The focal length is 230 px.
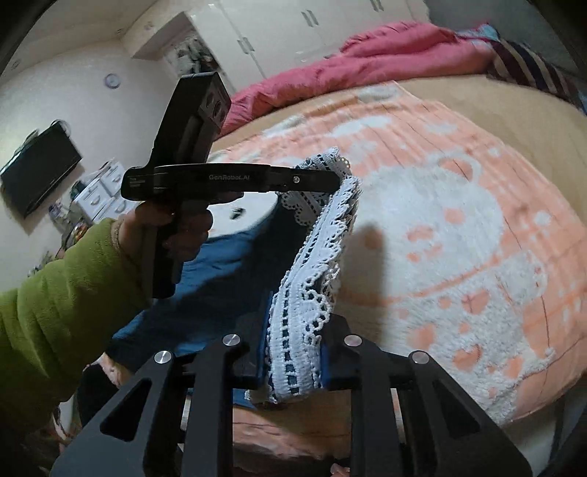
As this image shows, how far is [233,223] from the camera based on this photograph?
0.37 meters

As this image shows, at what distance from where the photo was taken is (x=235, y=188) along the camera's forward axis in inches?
5.36

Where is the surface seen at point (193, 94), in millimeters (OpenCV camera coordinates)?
(-74, -112, 132)

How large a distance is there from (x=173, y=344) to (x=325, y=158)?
253mm

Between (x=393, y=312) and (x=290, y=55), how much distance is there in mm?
2760

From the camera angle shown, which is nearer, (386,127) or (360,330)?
(360,330)

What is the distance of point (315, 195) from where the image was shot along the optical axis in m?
0.18

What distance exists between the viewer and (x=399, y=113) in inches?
14.95

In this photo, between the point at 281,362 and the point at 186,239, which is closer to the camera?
the point at 281,362

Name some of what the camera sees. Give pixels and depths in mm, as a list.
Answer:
- blue cloth (219, 271): 266 mm

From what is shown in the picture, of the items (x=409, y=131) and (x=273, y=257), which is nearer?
(x=273, y=257)

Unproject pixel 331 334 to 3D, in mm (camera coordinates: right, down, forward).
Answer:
(16, 37, 83)

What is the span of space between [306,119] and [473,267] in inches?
22.52

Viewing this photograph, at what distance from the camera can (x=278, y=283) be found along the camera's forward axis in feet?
0.71

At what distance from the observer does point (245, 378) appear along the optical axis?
0.07 m

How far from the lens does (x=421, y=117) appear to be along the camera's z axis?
13.30 inches

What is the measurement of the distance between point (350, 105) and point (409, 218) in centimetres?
45.0

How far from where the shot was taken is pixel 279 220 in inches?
11.07
